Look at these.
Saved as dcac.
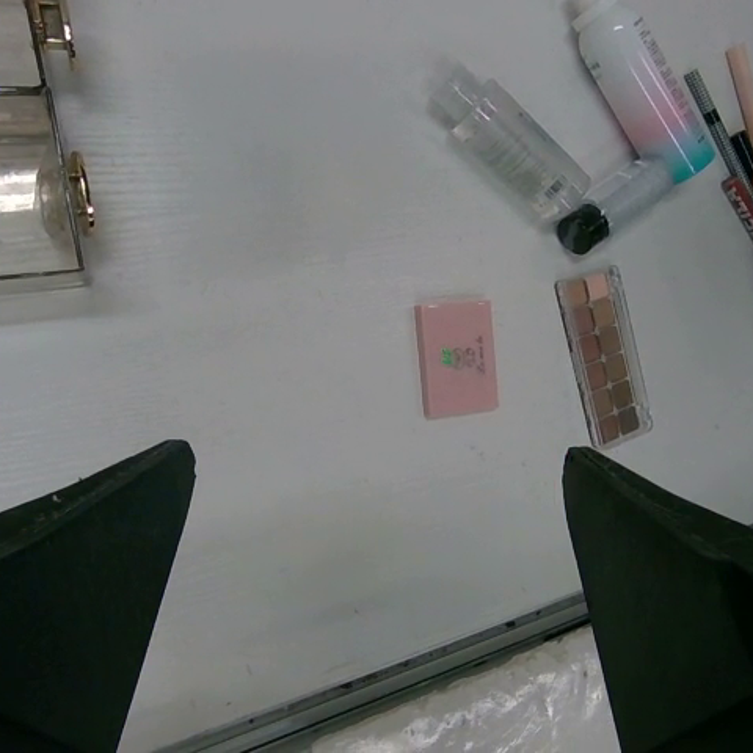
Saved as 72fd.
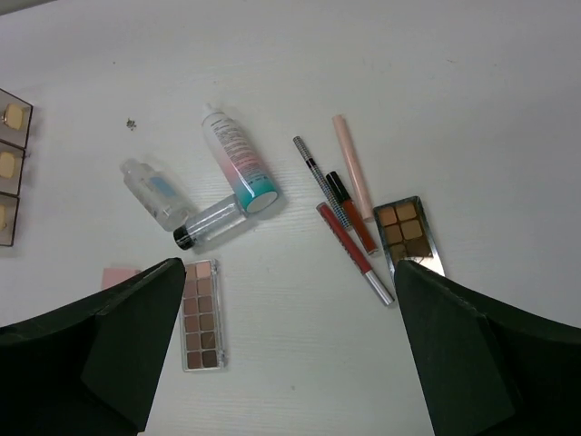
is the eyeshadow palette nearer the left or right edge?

right

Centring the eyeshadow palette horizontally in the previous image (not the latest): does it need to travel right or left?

left

